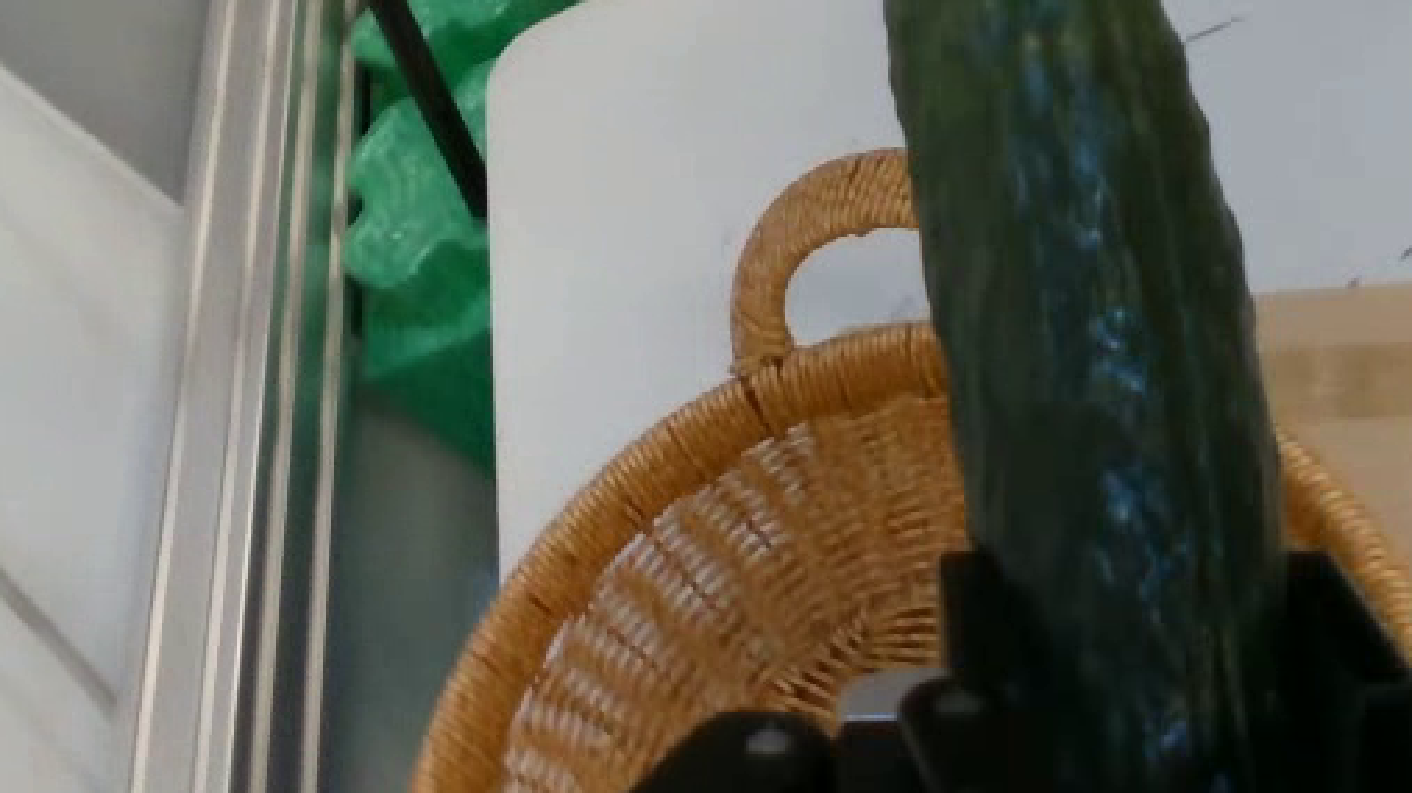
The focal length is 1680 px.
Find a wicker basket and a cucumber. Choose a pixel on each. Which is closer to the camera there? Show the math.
Wicker basket: pixel (739, 563), depth ≈ 49.1 cm
Cucumber: pixel (1081, 232), depth ≈ 16.3 cm
Compare the depths: 16.3 < 49.1
Closer: cucumber
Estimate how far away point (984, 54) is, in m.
0.169
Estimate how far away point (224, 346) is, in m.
0.747
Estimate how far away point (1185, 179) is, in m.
0.169
